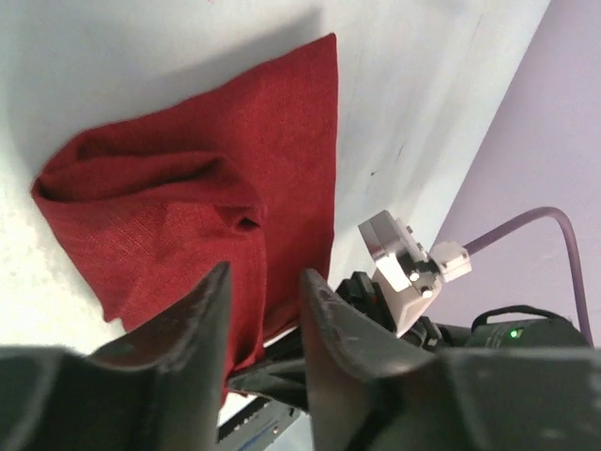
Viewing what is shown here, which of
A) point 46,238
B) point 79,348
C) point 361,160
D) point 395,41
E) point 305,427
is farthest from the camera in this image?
point 305,427

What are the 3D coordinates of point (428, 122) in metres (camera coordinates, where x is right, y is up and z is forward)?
(0.130, 0.106, 0.425)

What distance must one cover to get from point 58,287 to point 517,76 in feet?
2.261

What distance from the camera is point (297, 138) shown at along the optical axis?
224mm

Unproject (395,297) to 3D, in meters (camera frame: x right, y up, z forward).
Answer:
(0.063, -0.048, 0.276)

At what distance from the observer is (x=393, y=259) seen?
0.252m

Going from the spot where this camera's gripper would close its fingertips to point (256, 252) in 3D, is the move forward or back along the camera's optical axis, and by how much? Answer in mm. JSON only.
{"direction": "forward", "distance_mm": 82}

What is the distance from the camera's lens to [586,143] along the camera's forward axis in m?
0.613

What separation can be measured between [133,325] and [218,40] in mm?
148

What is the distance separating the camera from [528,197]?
0.677 metres

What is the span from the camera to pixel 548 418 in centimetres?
3.2

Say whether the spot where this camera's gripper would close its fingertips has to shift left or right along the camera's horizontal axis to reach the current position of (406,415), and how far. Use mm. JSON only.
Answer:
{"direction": "right", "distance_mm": 24}

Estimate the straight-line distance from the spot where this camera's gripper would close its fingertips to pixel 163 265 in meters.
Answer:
0.064

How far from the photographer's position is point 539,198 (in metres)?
0.668

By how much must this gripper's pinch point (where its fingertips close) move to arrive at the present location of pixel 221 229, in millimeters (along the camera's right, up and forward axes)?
(-27, 16, 50)

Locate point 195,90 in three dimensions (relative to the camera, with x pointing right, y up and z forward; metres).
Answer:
(-0.047, 0.060, 0.178)

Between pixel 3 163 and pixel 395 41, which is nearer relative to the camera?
pixel 3 163

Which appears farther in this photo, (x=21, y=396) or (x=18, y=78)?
(x=18, y=78)

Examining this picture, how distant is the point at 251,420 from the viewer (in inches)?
17.79

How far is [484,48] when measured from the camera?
0.448 m

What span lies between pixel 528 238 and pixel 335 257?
44.4cm

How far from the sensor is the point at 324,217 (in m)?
0.280

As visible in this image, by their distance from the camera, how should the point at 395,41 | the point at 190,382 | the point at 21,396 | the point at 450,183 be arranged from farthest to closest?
1. the point at 450,183
2. the point at 395,41
3. the point at 190,382
4. the point at 21,396

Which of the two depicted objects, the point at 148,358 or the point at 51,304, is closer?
the point at 148,358

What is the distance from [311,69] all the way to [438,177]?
0.390 m

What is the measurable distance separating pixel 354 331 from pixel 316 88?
0.157 m

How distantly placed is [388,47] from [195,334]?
0.883 ft
